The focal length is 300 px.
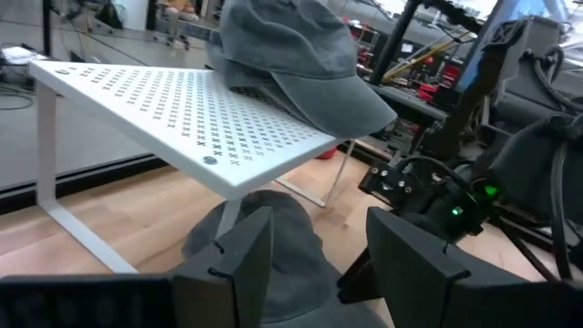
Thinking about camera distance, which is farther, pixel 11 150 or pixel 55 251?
pixel 11 150

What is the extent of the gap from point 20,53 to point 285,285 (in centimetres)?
301.7

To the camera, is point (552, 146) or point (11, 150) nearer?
point (552, 146)

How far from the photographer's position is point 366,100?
1.043 feet

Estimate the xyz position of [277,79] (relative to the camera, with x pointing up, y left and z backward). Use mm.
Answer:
(91, 18, -311)

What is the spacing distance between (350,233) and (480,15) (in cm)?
80.4

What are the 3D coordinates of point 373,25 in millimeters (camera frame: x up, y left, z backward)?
(1731, -979, -3596)

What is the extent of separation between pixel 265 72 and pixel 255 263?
276 mm

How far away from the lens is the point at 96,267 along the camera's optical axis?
0.26 m

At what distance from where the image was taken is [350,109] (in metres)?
0.31

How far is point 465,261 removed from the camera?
0.07 meters

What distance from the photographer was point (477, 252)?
0.48 m

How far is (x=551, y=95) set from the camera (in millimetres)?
267

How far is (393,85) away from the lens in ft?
3.56

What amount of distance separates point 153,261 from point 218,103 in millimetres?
164

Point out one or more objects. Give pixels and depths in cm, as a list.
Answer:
- rack (182, 108): 24.6 cm

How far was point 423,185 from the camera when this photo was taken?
0.28 metres

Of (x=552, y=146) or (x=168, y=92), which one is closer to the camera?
(x=552, y=146)
